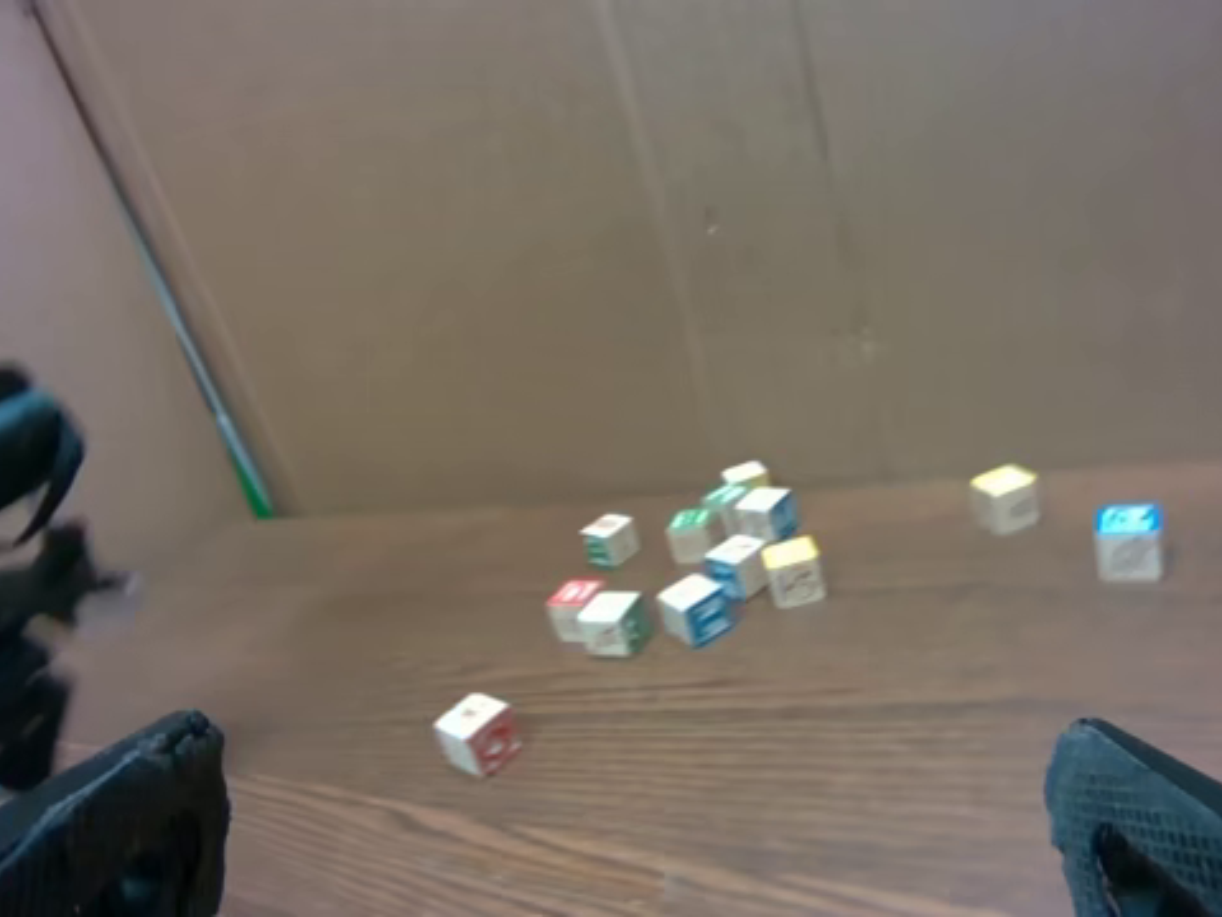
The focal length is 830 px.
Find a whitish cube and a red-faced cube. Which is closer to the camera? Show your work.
Whitish cube: at (1001, 487), depth ≈ 52.3 cm
Red-faced cube: at (479, 742), depth ≈ 43.6 cm
Comparison: 43.6 < 52.3
Closer: red-faced cube
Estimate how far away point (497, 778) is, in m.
0.43
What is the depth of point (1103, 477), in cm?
55.5
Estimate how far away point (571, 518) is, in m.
0.74
